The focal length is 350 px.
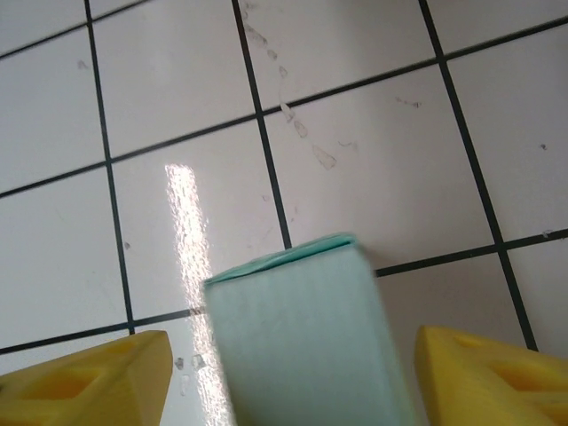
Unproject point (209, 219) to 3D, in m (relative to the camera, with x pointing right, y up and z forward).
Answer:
(-0.042, -0.002, 0.198)

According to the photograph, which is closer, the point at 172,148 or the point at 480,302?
the point at 480,302

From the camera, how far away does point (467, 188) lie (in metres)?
0.171

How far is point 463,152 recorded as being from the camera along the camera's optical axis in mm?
173

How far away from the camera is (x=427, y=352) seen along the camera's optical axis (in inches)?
3.35

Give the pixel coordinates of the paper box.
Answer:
(302, 337)

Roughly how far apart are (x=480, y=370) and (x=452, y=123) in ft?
0.466

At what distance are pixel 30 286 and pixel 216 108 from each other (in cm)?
16.2

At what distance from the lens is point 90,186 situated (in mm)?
218

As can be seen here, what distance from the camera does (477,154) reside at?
0.563 ft

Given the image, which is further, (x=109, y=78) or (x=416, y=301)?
(x=109, y=78)

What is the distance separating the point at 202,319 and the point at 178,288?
22mm

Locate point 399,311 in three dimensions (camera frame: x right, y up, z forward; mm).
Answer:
(57, -47, 171)

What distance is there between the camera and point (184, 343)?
19.3 cm

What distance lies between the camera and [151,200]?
0.207 metres

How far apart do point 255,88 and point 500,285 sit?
0.535 ft

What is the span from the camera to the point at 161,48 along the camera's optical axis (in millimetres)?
218

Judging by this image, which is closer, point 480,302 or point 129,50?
point 480,302
